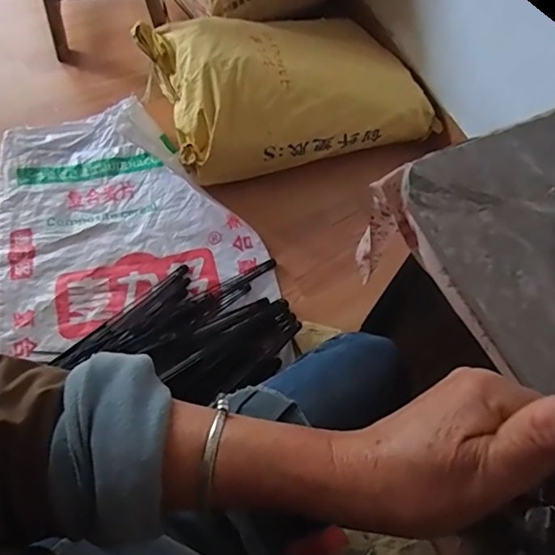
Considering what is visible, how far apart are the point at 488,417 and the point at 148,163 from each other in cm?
126.6

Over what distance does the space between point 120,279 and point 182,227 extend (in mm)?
202

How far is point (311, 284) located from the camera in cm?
120.5

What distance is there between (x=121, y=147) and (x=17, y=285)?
46.1cm

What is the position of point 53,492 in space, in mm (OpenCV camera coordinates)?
(-105, 101, 232)

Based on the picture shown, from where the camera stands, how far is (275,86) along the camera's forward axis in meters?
1.197

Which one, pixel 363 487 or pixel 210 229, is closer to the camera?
pixel 363 487

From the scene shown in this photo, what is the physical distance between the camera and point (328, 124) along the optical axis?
123.9 centimetres

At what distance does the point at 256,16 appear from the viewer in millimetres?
1469

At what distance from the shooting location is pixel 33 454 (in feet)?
0.759

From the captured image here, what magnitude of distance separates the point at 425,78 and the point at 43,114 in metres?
1.105

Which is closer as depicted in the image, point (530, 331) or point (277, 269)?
point (530, 331)

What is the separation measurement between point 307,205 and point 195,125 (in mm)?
337

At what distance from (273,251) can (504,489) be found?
41.20 inches

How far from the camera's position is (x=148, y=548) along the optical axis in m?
0.364

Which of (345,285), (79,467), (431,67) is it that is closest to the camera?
(79,467)

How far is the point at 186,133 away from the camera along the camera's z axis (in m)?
1.169

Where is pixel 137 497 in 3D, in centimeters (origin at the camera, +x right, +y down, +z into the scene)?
(-6.4, 10.0, 22.4)

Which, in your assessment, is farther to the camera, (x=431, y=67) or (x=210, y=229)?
(x=431, y=67)

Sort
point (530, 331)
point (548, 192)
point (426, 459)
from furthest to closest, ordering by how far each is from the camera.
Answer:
point (548, 192) → point (530, 331) → point (426, 459)

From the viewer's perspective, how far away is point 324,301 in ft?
3.884

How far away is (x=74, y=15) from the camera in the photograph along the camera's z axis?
159.7cm

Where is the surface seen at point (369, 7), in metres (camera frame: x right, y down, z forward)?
(0.269, -0.791, 1.448)
